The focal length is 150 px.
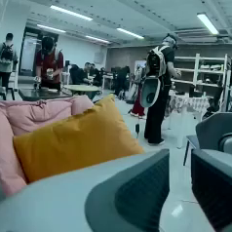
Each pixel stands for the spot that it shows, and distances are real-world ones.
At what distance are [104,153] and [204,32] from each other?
4.57 meters

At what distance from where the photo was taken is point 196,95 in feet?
6.91

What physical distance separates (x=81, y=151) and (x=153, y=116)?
1.65 metres

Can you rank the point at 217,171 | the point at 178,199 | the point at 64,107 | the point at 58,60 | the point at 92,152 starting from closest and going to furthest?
the point at 217,171, the point at 92,152, the point at 64,107, the point at 178,199, the point at 58,60

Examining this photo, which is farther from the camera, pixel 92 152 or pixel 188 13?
pixel 188 13

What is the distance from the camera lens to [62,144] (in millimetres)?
677

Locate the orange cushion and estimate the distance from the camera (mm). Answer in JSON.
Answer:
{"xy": [76, 140], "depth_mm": 672}

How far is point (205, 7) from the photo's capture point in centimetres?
231.0

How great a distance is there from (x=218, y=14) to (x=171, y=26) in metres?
1.96

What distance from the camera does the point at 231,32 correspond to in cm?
280.0

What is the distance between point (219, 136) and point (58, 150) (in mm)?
1204

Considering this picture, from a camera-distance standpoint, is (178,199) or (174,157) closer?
(178,199)

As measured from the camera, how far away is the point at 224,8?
2.04 m

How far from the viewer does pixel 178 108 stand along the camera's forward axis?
2.02 metres

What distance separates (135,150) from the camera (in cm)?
69.1

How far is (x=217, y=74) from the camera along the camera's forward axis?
3509mm

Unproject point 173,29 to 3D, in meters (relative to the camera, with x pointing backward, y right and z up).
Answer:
(-3.971, 1.685, 2.779)

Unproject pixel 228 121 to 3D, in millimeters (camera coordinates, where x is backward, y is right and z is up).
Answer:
(-1027, 931, -96)
